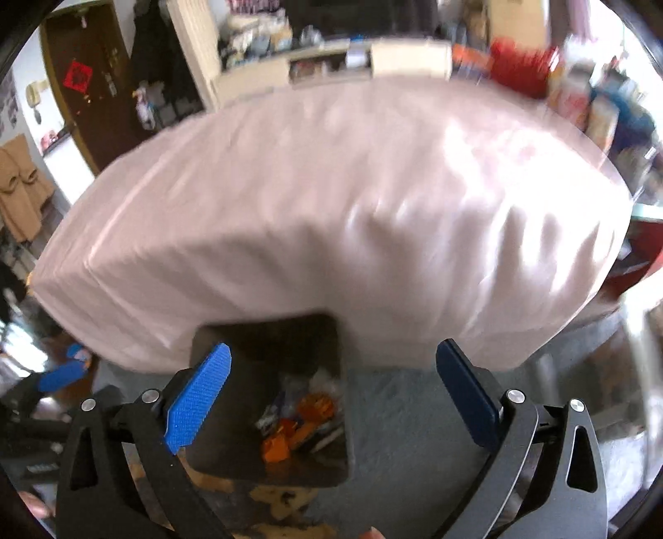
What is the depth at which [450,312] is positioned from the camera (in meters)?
0.21

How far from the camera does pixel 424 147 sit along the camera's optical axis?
0.599 ft

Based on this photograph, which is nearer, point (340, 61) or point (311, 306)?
point (311, 306)

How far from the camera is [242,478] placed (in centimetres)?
19.3

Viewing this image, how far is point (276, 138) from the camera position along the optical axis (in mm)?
246

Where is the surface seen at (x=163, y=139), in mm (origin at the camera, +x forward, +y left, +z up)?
(432, 382, 305)

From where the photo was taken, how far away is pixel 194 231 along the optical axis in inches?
6.57

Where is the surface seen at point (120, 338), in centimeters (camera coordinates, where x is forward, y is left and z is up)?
(29.6, 33.7, -10.4)

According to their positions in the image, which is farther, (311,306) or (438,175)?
(311,306)

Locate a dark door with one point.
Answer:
[86,95]

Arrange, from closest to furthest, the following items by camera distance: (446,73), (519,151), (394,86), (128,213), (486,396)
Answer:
(486,396)
(519,151)
(128,213)
(394,86)
(446,73)

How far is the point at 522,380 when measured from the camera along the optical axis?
1.195 ft

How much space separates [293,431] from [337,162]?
0.41 metres

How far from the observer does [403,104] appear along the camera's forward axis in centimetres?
26.6

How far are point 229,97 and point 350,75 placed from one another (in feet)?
2.52

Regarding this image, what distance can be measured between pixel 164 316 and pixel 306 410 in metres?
0.27

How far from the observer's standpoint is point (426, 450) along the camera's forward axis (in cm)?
34.1

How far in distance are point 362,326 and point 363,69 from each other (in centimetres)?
157.6
